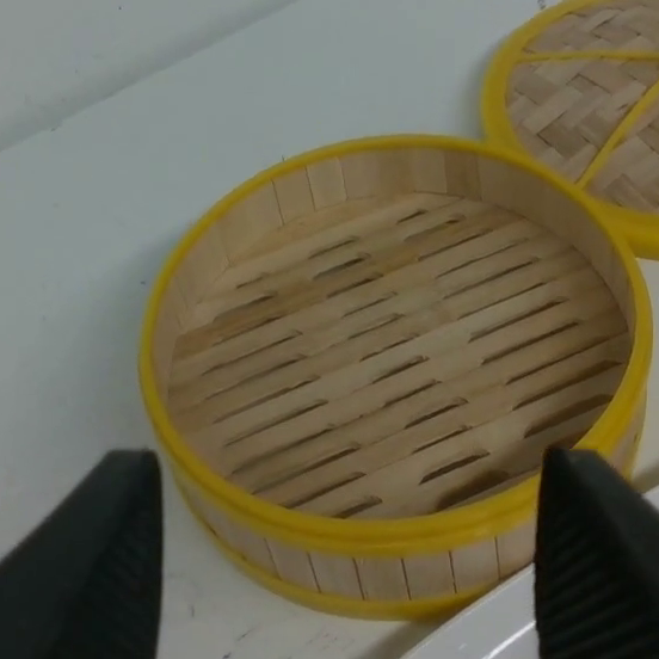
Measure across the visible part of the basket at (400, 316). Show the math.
Physical size: about 22.8 cm
Edges: (208, 530), (579, 197)
Apparent size = sqrt((579 - 208)^2 + (530 - 197)^2) = 499 px
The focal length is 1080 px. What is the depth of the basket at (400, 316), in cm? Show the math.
Depth = focal length * physical size / apparent size = 1080 * 22.8 / 499 = 49.3 cm
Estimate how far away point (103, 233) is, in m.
0.63
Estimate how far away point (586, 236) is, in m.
0.51
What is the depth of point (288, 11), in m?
0.74
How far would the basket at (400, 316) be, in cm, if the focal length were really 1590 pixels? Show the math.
Depth = focal length * physical size / apparent size = 1590 * 22.8 / 499 = 72.6 cm
